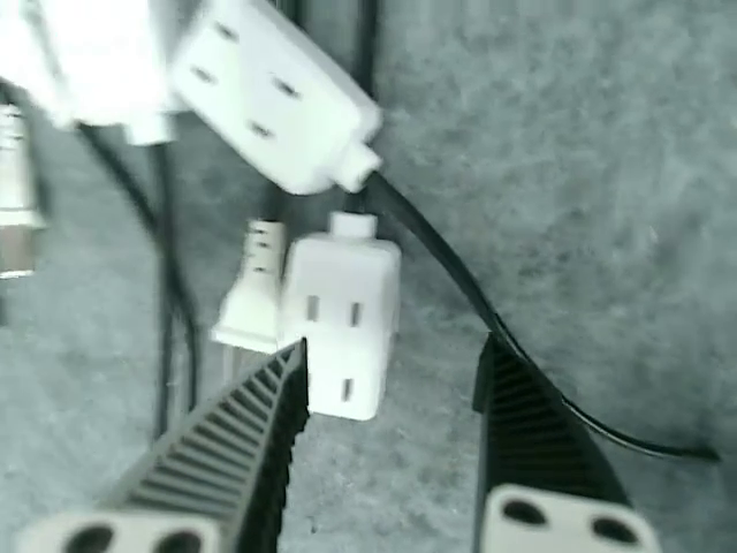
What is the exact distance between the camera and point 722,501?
14.4cm

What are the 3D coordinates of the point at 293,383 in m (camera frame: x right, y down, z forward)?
(-0.013, 0.023, 0.109)

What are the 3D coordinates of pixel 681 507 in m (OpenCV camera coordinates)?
(0.090, 0.065, 0.146)

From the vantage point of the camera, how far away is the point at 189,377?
0.160 metres

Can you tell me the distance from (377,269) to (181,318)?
6.3 cm

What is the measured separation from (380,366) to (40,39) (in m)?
0.116

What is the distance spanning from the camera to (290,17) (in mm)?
129

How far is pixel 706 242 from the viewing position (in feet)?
0.408

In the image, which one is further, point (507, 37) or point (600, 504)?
point (507, 37)

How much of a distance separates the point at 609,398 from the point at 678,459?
2.5 centimetres

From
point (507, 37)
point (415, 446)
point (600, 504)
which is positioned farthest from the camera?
point (415, 446)

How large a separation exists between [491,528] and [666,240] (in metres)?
0.089

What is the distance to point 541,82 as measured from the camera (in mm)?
117

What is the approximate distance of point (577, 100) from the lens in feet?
0.386

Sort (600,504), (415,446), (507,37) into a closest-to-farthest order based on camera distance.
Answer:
(600,504) → (507,37) → (415,446)

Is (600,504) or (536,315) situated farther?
(536,315)

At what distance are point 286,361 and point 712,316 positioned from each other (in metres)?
0.105

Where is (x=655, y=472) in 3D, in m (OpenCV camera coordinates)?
(0.082, 0.055, 0.144)

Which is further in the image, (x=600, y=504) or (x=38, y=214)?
(x=38, y=214)

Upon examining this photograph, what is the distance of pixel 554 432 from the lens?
0.093 meters

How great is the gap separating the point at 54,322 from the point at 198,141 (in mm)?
71

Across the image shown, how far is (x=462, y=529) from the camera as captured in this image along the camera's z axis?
0.157 metres

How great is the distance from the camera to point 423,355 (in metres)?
0.143
